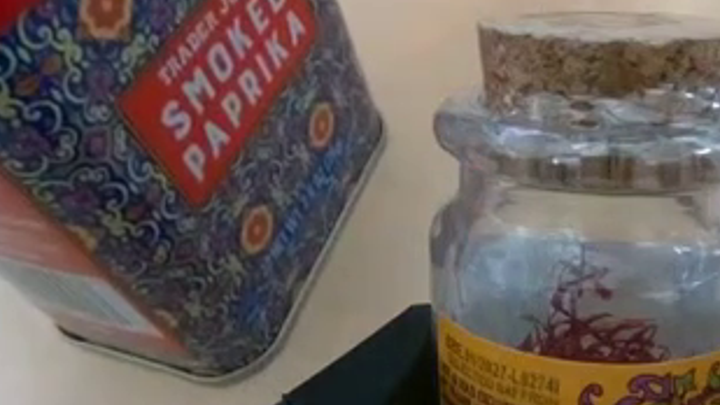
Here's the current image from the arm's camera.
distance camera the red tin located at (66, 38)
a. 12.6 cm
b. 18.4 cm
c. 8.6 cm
c. 8.6 cm
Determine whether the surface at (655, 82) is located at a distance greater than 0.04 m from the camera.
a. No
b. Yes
b. Yes
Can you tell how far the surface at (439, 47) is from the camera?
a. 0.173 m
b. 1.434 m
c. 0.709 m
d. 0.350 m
a. 0.173 m
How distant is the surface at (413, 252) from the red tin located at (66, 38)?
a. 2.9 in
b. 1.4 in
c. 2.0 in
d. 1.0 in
a. 2.9 in
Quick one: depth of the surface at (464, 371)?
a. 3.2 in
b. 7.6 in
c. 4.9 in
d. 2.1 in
a. 3.2 in
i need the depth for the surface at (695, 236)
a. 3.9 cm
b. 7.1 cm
b. 7.1 cm
